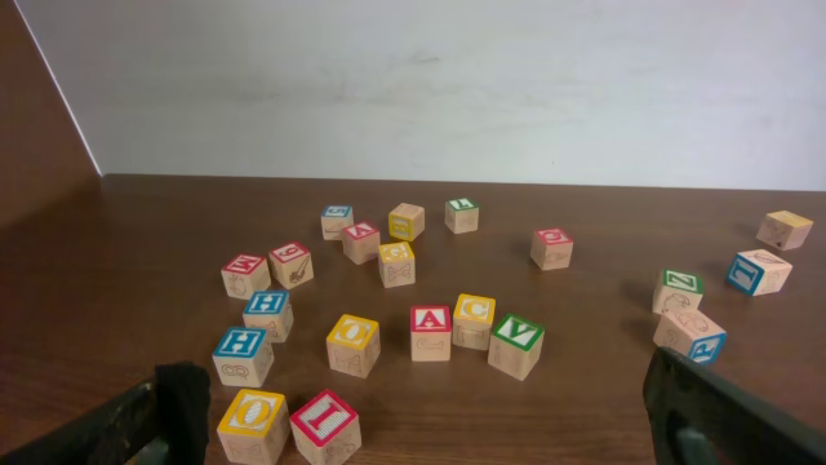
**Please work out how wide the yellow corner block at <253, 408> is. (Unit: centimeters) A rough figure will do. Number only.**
3

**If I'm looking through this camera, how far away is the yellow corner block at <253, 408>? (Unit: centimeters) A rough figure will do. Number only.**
25

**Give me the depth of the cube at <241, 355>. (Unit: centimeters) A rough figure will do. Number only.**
29

